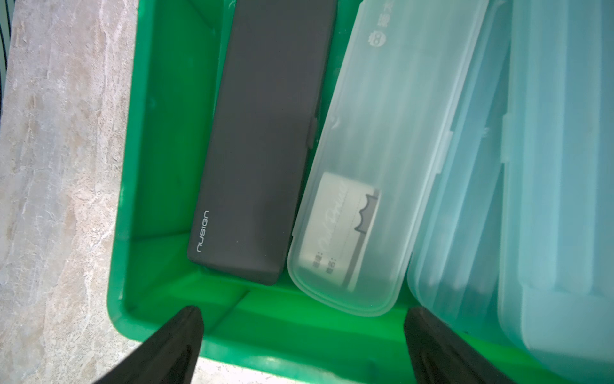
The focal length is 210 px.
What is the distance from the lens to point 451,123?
0.433 feet

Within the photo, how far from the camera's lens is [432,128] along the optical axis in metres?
0.133

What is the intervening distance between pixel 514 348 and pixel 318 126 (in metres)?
0.170

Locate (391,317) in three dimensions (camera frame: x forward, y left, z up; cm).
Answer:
(13.6, -5.6, -7.4)

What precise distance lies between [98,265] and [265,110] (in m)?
0.203

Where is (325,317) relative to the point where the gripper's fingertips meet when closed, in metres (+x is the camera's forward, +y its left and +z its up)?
(0.037, -0.013, -0.021)

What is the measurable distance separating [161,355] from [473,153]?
17.5cm

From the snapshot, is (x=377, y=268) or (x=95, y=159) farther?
(x=95, y=159)

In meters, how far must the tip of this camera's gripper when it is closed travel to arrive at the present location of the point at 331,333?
0.036

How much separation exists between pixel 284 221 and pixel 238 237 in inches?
1.29

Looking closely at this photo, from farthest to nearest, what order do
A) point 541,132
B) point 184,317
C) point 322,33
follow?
point 322,33
point 541,132
point 184,317

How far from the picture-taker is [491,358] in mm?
115

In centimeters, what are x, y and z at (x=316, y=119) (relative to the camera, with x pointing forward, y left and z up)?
(14.2, -0.8, 4.6)

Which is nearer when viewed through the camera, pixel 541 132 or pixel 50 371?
pixel 541 132

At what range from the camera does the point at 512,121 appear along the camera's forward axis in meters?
0.119

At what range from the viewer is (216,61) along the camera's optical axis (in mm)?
176

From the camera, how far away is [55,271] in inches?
7.97

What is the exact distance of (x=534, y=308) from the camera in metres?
0.105

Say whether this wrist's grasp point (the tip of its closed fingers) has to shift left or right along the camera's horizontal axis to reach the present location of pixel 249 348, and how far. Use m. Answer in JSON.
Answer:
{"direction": "left", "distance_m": 0.026}

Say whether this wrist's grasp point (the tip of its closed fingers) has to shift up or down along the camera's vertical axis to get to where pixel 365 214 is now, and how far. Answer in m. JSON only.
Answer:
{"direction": "up", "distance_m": 0.038}

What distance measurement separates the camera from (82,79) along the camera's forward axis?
0.206 m

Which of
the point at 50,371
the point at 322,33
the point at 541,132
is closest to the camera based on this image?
the point at 541,132

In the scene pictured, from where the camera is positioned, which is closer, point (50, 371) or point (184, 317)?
point (184, 317)

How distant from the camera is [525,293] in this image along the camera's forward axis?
10.7 cm

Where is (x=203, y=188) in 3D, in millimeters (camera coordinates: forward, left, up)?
(148, 69, 3)

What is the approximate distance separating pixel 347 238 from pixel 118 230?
0.134 m

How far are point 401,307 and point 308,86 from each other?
0.148 m
